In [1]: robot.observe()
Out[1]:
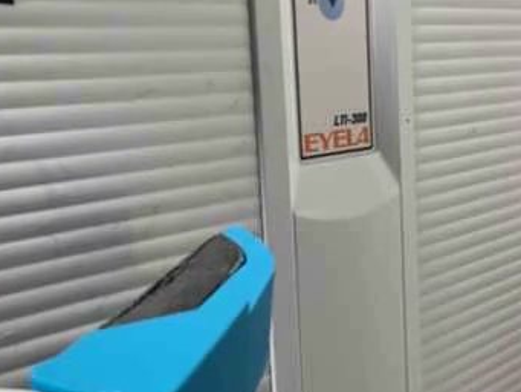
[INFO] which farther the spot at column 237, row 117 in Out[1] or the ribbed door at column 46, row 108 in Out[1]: spot at column 237, row 117 in Out[1]
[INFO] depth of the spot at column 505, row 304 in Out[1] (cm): 24.6
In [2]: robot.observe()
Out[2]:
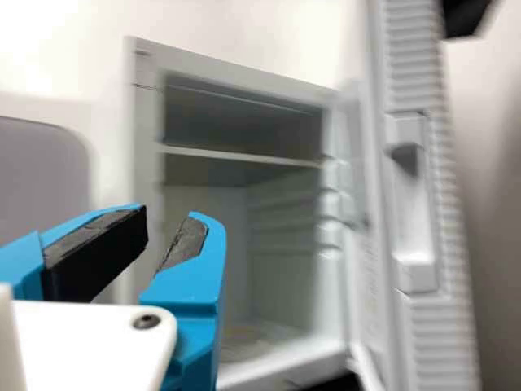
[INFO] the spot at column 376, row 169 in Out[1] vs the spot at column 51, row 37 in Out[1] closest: spot at column 51, row 37 in Out[1]
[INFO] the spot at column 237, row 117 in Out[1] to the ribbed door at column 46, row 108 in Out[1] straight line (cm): 5.0
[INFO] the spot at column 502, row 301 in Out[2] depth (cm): 42.9
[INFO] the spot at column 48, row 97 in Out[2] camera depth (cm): 43.3
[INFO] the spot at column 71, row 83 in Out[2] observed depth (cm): 44.5
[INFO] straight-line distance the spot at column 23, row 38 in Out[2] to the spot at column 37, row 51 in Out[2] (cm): 2.2
